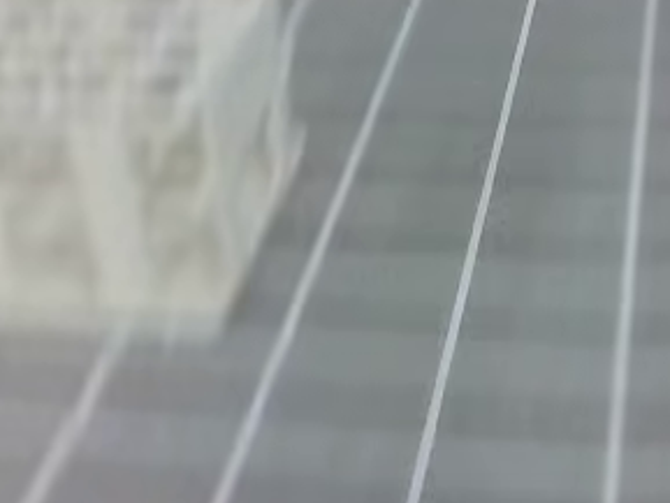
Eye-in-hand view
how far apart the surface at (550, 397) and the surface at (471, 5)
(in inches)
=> I get 9.6 in.
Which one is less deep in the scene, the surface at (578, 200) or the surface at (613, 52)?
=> That would be the surface at (578, 200).
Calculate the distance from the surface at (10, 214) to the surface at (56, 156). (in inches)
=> approx 1.1 in
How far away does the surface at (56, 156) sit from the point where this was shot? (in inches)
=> It's 15.1 in away.
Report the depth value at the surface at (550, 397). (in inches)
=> Roughly 14.4 in.
